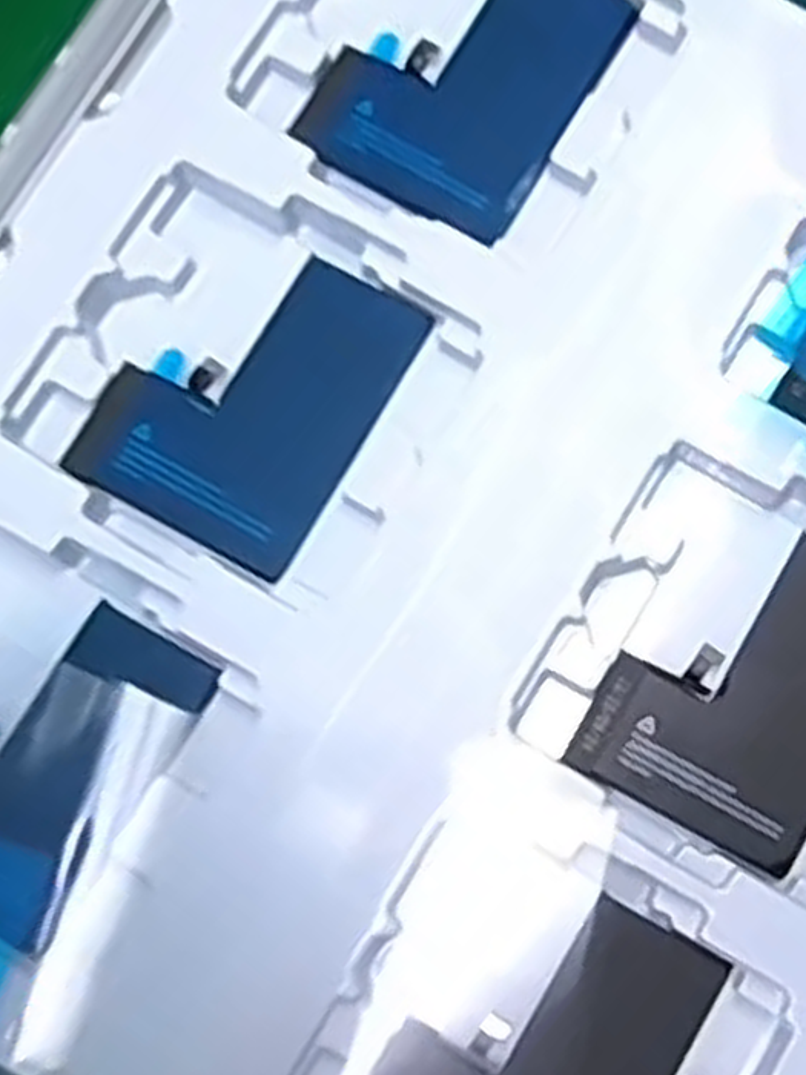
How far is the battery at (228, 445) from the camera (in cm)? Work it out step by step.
Edge pixels: (329, 264), (168, 529)
True span ≈ 7.6 cm
Span in the image = sqrt((329 - 168)^2 + (529 - 264)^2) = 310 px
Focal length ≈ 1200 px
Distance = focal length * true span / span in the image = 1200 * 7.6 / 310 = 29.4 cm
